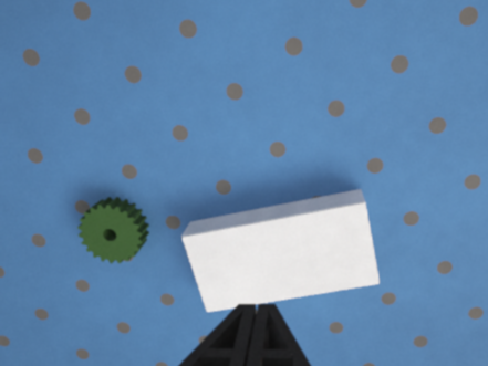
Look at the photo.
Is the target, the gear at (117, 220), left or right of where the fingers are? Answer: left
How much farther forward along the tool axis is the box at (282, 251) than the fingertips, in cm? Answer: 14.8
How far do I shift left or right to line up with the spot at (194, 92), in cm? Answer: left by 5.2
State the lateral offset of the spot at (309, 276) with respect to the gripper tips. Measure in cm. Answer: right by 1.6
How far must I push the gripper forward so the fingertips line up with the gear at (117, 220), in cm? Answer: 15.8
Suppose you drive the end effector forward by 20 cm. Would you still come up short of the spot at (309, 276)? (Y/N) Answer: N
